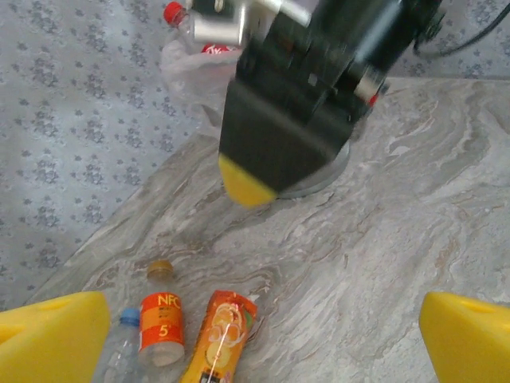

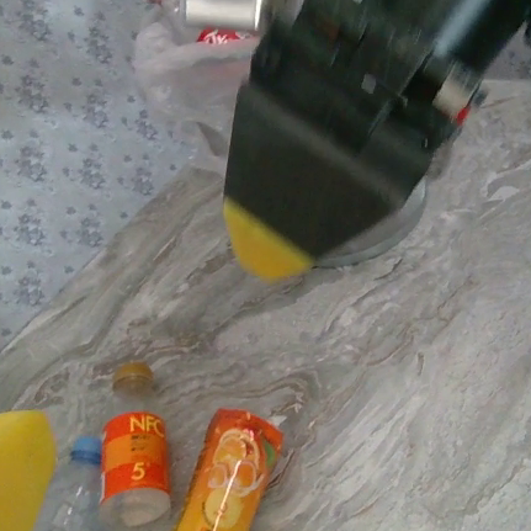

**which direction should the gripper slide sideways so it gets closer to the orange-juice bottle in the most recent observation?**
left

